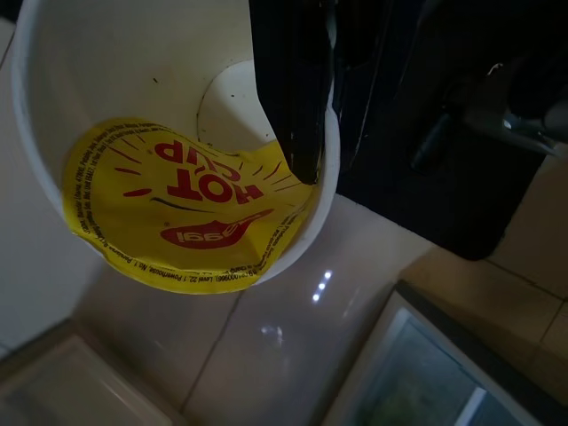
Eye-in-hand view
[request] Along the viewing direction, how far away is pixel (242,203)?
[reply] The distance from the camera to pixel (242,203) is 5.2 inches.
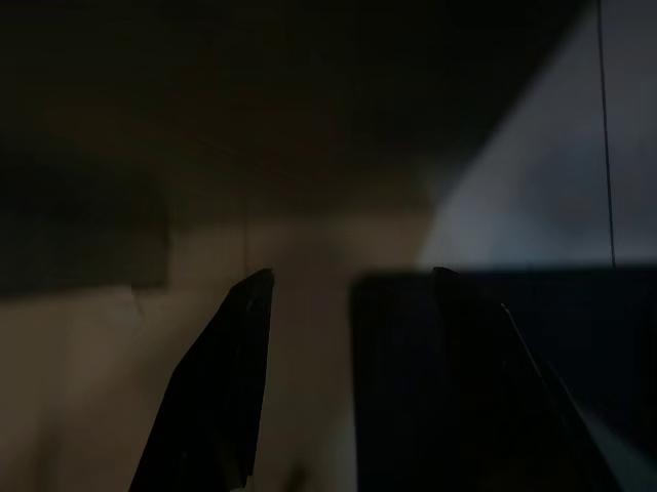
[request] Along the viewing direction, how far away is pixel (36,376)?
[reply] The distance from the camera to pixel (36,376) is 33.6 inches.
